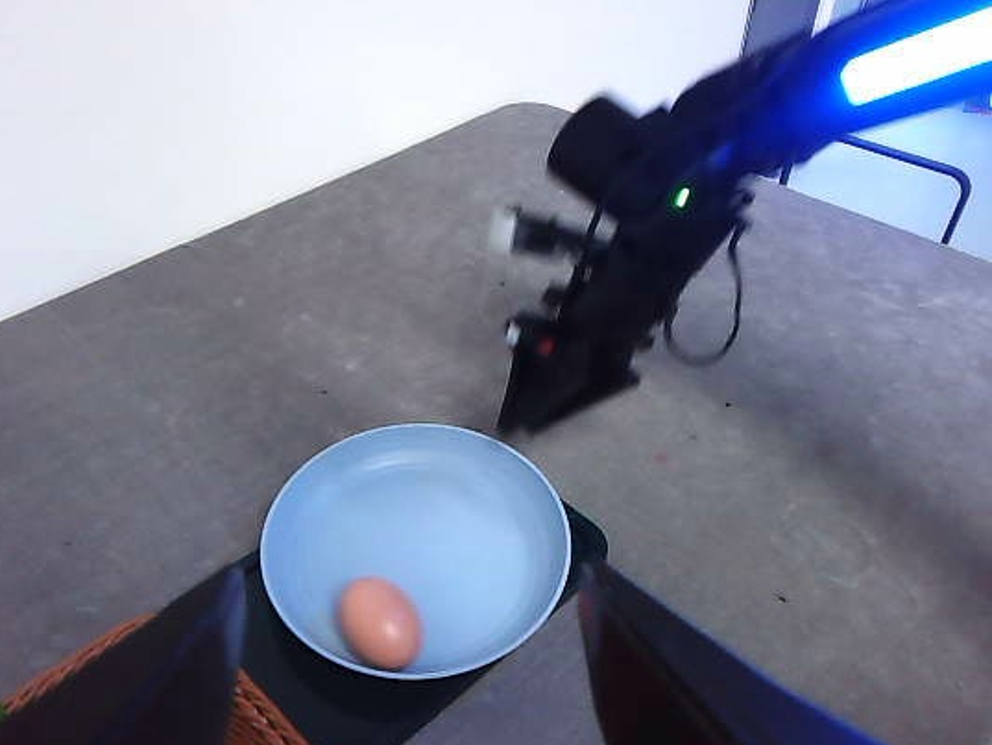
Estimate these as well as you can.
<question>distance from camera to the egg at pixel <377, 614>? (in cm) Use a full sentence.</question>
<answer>Looking through the camera, the egg at pixel <377, 614> is about 50.6 centimetres away.</answer>
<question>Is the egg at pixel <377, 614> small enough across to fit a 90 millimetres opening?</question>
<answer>yes</answer>
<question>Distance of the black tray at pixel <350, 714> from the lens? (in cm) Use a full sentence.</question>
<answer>The camera sees the black tray at pixel <350, 714> at a depth of 48.8 centimetres.</answer>
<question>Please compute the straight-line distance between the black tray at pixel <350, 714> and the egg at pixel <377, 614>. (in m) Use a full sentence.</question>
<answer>The distance separating the black tray at pixel <350, 714> and the egg at pixel <377, 614> is roughly 0.057 metres.</answer>
